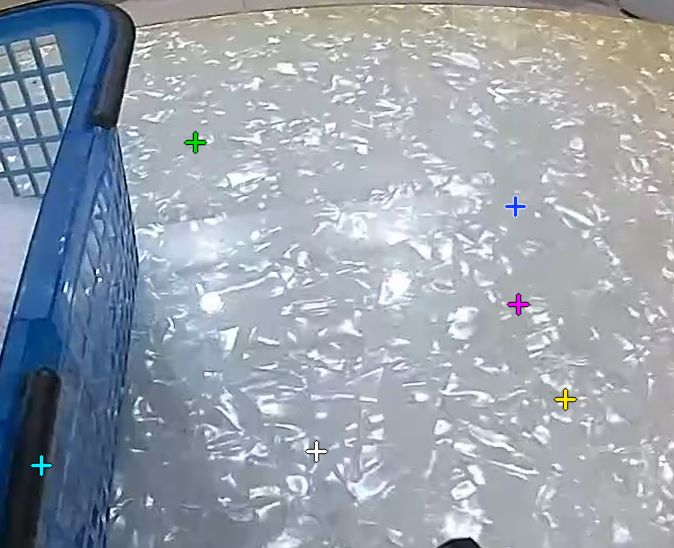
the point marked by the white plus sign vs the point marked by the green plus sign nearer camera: the point marked by the white plus sign
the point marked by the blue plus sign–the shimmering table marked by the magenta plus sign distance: 68mm
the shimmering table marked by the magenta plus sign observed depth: 292mm
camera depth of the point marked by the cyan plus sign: 97mm
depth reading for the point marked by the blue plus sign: 335mm
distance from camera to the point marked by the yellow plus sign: 260mm
